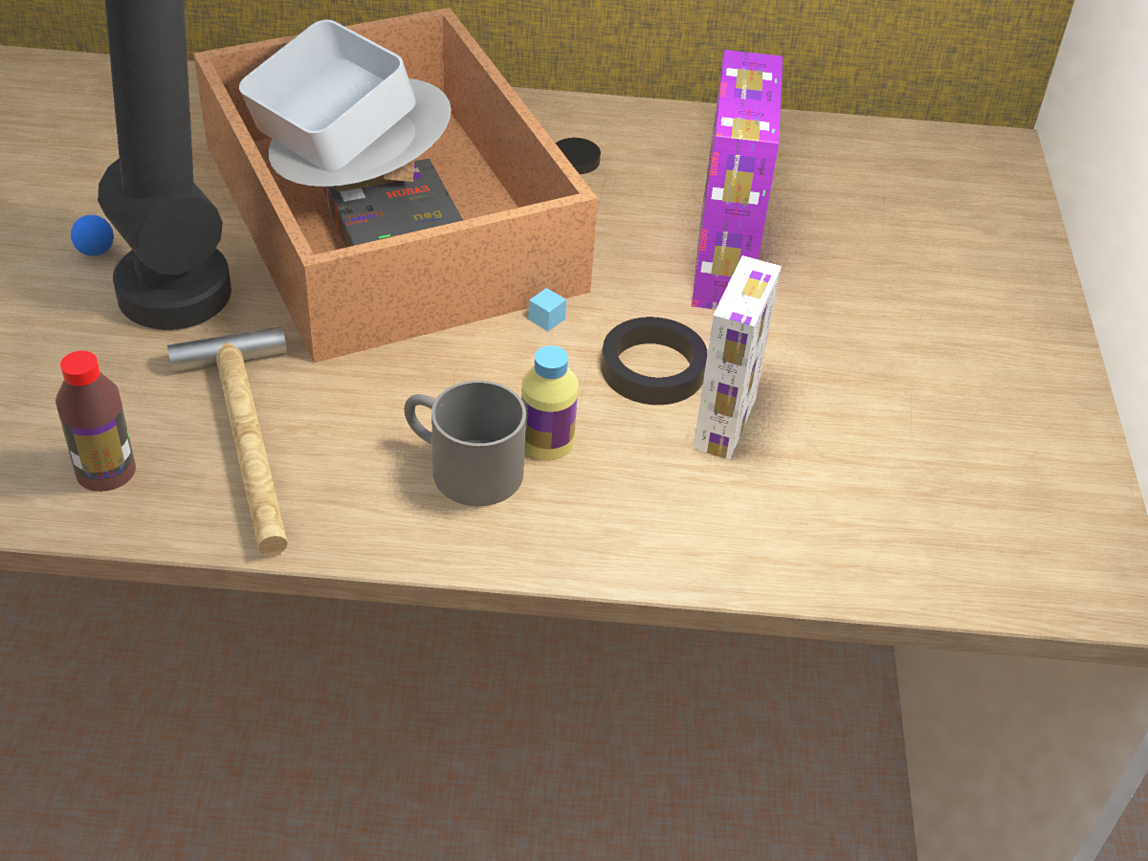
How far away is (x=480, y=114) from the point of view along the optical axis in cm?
165.8

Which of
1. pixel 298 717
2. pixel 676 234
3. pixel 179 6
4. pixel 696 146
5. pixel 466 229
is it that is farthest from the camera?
pixel 298 717

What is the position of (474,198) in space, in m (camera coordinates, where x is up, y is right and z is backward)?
(0.259, -0.111, -1.634)

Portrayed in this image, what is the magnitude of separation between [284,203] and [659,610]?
0.541 metres

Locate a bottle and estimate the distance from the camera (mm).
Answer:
(94, 425), 1243 mm

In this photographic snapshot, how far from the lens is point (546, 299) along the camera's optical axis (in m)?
1.477

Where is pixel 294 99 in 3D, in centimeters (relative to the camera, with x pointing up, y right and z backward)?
(36.4, -30.8, -161.0)

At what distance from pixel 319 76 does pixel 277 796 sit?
104.8 cm

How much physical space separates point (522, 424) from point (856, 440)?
33.6 cm

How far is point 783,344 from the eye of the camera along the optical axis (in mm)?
1488

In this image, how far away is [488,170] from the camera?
5.489 feet

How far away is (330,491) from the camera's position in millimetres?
1313

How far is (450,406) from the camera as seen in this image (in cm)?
131.7

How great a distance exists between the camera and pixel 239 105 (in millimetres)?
1652

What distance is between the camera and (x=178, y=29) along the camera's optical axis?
50.36 inches

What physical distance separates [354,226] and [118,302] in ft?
0.828

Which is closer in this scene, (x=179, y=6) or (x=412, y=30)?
(x=179, y=6)

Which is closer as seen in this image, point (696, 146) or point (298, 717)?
point (696, 146)
